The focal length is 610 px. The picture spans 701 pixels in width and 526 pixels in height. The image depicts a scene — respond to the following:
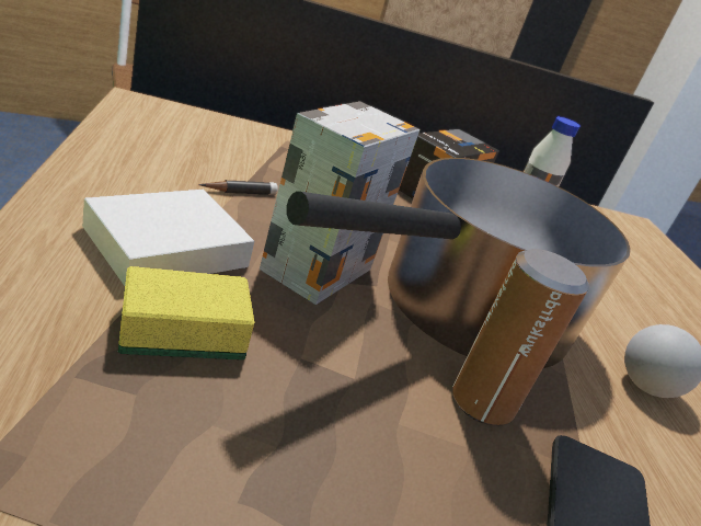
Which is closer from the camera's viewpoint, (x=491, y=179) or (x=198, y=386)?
(x=198, y=386)

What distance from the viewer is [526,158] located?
1.13 metres

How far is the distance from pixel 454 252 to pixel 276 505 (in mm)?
251

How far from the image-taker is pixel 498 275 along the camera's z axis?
0.50m

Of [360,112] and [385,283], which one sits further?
[385,283]

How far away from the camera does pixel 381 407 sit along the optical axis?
45.4 centimetres

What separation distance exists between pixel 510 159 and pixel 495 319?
751 mm

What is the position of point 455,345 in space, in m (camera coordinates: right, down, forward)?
(0.092, 0.073, 0.539)

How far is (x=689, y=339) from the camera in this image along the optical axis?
542 mm

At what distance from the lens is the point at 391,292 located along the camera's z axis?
1.940ft

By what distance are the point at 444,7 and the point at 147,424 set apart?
2.15 meters

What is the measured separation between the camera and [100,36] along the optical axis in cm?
251.7

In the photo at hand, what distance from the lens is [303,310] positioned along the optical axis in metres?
0.53

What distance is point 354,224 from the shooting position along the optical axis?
0.41 meters

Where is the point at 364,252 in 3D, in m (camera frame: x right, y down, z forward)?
(0.013, -0.010, 0.578)

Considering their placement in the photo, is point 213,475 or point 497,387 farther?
point 497,387

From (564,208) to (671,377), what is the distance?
19.8 centimetres

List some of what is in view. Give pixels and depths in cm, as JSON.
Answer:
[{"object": "sponge", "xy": [185, 315], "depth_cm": 42.3}, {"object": "ball", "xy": [664, 361], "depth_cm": 53.4}, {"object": "box", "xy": [167, 232], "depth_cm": 51.7}, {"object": "can", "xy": [518, 335], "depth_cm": 42.5}]
